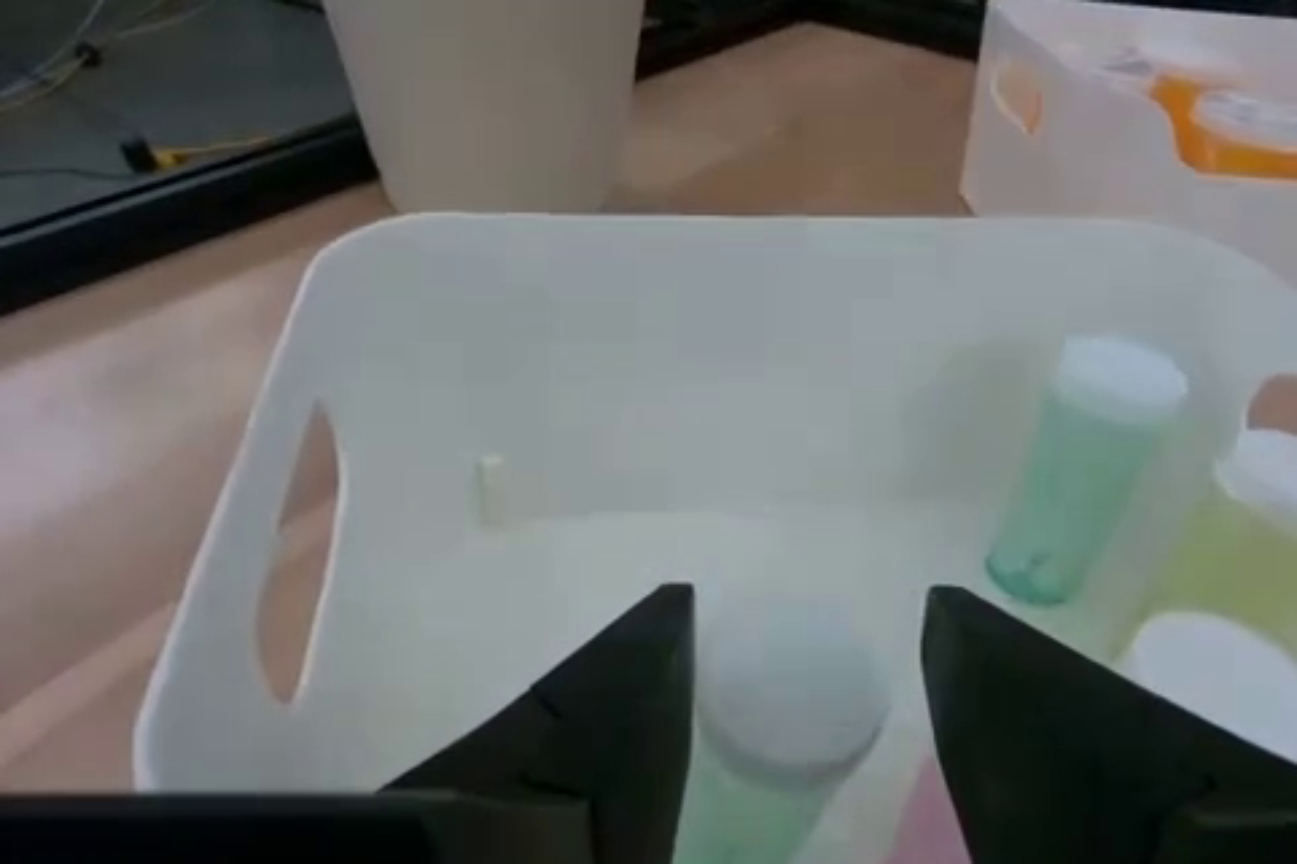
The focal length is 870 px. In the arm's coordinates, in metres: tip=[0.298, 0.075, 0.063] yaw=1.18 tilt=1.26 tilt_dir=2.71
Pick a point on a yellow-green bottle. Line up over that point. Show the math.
Yellow-green bottle: pixel (1263, 520)
Spot straight below the gripper: (794, 693)
Error right in the image ≈ 0.090 m
Error up in the image ≈ 0.047 m
Image right, in the arm's axes = (cos(yaw), sin(yaw)) = (cos(1.18), sin(1.18)) = (0.381, 0.925)
Image up, in the arm's axes = (-sin(yaw), cos(yaw)) = (-0.925, 0.381)
Move = error right × image right + error up × image up = 0.090 × (0.381, 0.925) + 0.047 × (-0.925, 0.381) = (-0.009, 0.101) m
Goal = tip + move = (0.298, 0.075) + (-0.009, 0.101) = (0.289, 0.176) m
Length of the move = √((-0.009)² + 0.101²) = 0.101 m
Lined up before the move (within 0.02 m)? 0.101 ≥ 0.02, so no
